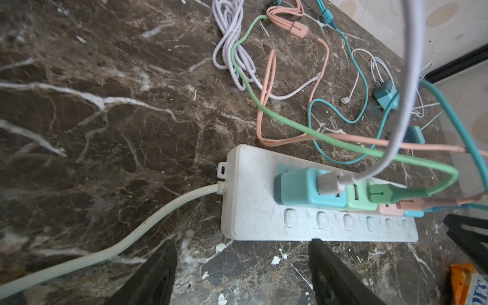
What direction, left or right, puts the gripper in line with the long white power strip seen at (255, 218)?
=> Right.
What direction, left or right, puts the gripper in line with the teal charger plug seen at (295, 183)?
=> Right.
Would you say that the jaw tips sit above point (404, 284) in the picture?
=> Yes.
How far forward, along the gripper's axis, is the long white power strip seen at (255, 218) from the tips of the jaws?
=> Roughly 4.3 centimeters ahead of the tips.
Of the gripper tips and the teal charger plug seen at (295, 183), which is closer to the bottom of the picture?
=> The gripper tips are closer to the bottom edge than the teal charger plug seen at (295, 183).
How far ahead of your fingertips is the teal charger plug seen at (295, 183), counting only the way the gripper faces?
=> The teal charger plug seen at (295, 183) is 4.7 centimeters ahead.
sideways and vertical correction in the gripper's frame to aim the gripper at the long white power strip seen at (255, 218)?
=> In the gripper's own frame, pointing the fingers straight at the long white power strip seen at (255, 218) calls for a shift of 1.2 centimeters to the right and 2.2 centimeters down.
